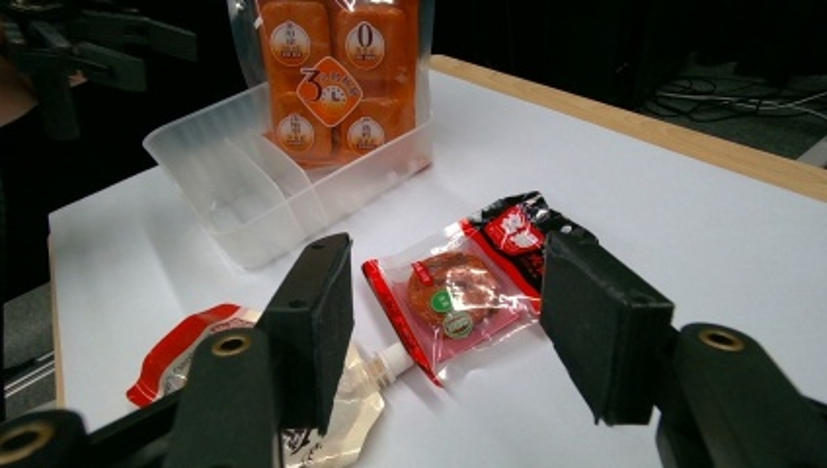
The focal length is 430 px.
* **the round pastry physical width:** 56 millimetres
